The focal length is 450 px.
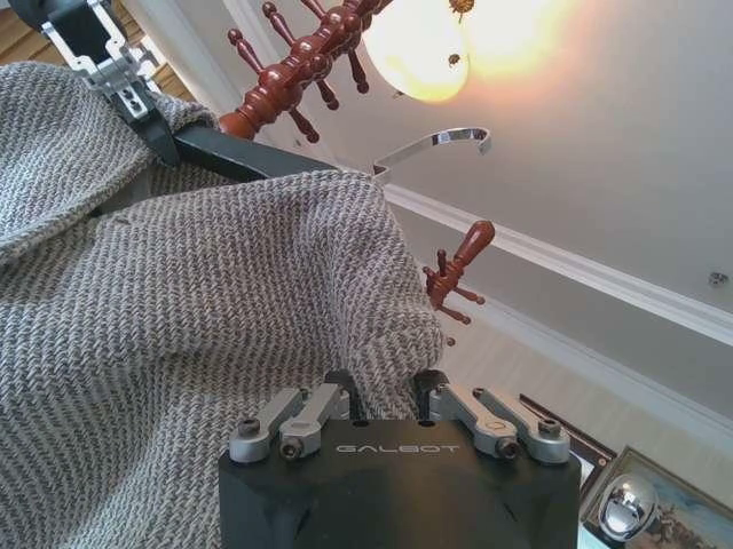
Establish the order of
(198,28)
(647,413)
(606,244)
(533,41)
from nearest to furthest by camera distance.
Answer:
(533,41), (606,244), (647,413), (198,28)

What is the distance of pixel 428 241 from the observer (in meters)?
4.009

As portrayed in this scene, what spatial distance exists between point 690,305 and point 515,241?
1084 mm

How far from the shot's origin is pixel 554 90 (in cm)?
201.8

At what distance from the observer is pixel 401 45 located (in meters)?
1.812

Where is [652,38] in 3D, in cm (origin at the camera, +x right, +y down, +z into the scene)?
(103.4, -85.4, 158.1)

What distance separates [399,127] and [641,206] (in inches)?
63.53

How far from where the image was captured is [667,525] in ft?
9.095

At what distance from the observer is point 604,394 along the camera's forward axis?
3.336 meters

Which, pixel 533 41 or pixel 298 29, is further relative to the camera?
pixel 298 29

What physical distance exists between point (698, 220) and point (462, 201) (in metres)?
1.555

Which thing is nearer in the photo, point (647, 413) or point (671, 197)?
point (671, 197)

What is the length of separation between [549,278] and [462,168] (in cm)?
96.4

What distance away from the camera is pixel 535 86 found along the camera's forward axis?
2.069 m

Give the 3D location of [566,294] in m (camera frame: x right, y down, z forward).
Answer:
(1.417, 0.113, 3.092)

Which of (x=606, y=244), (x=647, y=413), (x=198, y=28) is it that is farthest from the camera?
(x=198, y=28)

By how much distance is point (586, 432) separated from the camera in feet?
10.614

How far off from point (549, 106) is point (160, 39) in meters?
3.597

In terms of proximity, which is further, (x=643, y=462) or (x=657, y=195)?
(x=643, y=462)

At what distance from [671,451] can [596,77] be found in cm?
256.1

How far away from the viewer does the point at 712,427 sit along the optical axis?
2.974m

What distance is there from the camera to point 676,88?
1.654m

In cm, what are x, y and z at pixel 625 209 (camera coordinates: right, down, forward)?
(135.6, -35.1, 228.5)
